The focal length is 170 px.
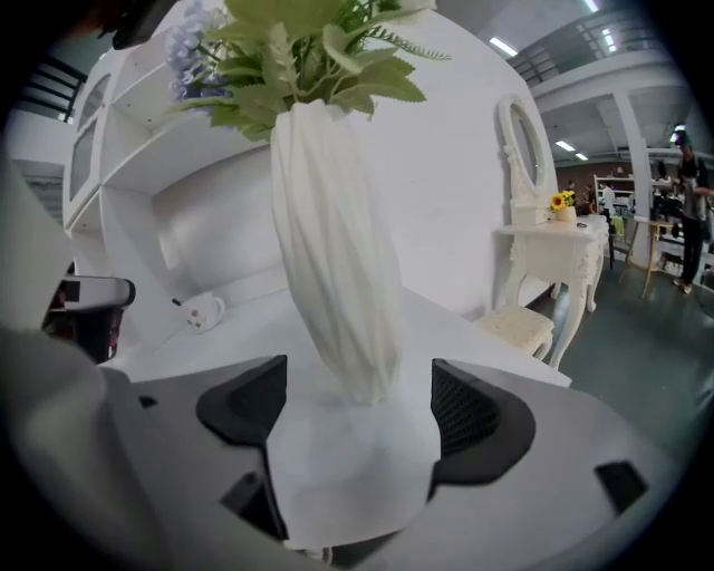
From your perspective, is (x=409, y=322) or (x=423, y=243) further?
(x=423, y=243)

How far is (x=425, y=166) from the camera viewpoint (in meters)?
0.574

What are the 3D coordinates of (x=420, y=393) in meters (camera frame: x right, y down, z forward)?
(0.062, 0.110, 0.143)

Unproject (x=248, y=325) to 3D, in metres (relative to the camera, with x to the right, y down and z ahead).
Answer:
(-0.266, 0.106, 0.364)

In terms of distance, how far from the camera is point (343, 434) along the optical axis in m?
0.117

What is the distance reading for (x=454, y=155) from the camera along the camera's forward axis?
58.5 centimetres

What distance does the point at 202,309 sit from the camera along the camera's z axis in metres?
0.340

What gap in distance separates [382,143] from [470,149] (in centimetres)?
46.6

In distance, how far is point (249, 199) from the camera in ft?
1.646

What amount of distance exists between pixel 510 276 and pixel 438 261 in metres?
0.463

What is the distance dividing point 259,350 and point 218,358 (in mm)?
100

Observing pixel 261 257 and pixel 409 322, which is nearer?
pixel 409 322

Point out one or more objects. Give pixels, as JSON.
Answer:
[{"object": "mirror", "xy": [536, 212]}]

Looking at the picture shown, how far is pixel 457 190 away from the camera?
631mm

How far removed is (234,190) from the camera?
479 millimetres

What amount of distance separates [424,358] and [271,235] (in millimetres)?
592

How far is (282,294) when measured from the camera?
20.32 inches

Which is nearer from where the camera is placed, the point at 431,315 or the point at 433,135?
the point at 431,315
